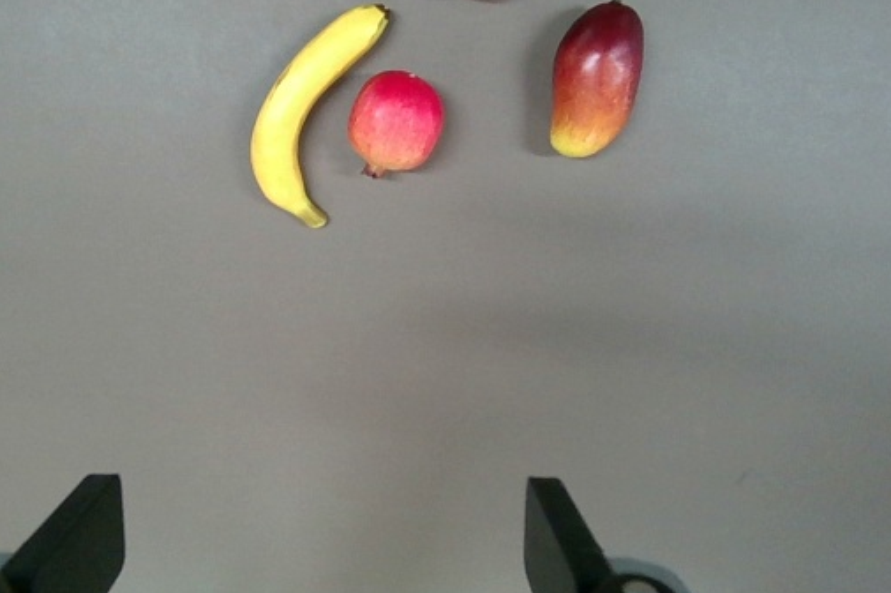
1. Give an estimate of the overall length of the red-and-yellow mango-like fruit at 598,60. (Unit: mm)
About 117 millimetres
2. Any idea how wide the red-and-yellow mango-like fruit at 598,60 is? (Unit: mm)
About 62 millimetres
